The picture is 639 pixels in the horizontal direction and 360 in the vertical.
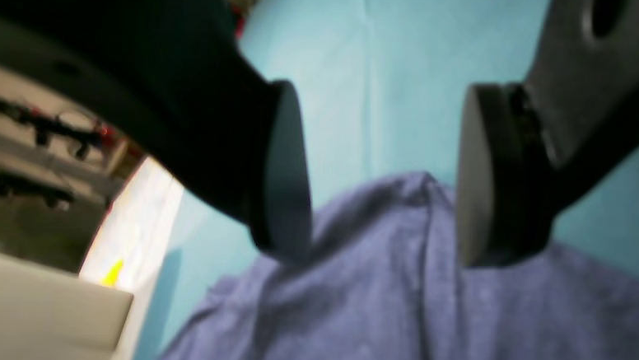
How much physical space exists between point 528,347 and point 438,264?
2.78 inches

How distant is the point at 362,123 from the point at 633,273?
27.4 cm

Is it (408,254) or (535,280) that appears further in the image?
(408,254)

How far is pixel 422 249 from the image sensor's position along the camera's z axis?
0.252 metres

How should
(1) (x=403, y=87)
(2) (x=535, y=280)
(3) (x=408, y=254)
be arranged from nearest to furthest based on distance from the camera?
(2) (x=535, y=280)
(3) (x=408, y=254)
(1) (x=403, y=87)

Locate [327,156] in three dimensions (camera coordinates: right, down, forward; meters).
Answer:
(0.007, -0.023, 0.438)

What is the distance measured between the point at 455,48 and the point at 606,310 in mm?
218

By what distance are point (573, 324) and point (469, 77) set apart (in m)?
0.177

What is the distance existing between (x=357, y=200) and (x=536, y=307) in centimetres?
16.8

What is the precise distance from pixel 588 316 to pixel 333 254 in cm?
19.3

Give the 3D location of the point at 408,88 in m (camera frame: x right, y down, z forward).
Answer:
(0.072, -0.075, 0.356)

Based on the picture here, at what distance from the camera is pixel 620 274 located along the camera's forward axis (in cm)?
15.7

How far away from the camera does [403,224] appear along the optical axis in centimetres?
27.5

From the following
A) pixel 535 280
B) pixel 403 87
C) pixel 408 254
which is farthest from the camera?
pixel 403 87

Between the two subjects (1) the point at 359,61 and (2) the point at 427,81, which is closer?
(2) the point at 427,81

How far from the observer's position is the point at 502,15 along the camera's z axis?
0.286m

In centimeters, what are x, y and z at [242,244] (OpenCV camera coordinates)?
(-8.7, 7.4, 52.0)

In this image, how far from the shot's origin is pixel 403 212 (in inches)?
11.07

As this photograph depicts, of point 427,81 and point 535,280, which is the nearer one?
point 535,280

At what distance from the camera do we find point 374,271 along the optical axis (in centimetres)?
27.8

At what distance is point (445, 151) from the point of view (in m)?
0.275

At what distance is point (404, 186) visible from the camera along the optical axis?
0.291m

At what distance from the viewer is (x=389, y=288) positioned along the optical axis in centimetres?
25.8
